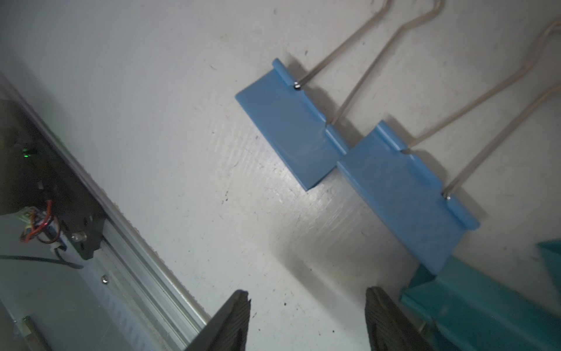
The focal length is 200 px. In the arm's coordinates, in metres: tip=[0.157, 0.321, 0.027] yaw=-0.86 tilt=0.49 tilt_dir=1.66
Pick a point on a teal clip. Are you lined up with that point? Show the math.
Teal clip: pixel (473, 304)
Spot straight below the gripper: (308, 277)
Gap right in the picture ≈ 0.063 m
Gap up in the picture ≈ 0.018 m (measured in the arm's xy plane; from this camera angle, the point appears below the landing spot)
Picture right, in the arm's axes = (cos(yaw), sin(yaw)) = (cos(-0.86), sin(-0.86)) = (0.652, -0.758)
Picture up, in the arm's axes = (-sin(yaw), cos(yaw)) = (0.758, 0.652)
Move = gap right × picture right + gap up × picture up = 0.063 × (0.652, -0.758) + 0.018 × (0.758, 0.652) = (0.055, -0.036) m
New position = tip + move = (0.157, 0.321) + (0.055, -0.036) = (0.212, 0.285) m
Distance to move = √(0.055² + (-0.036)²) = 0.066 m
Lined up (within 0.02 m)? 0.066 ≥ 0.02, so no
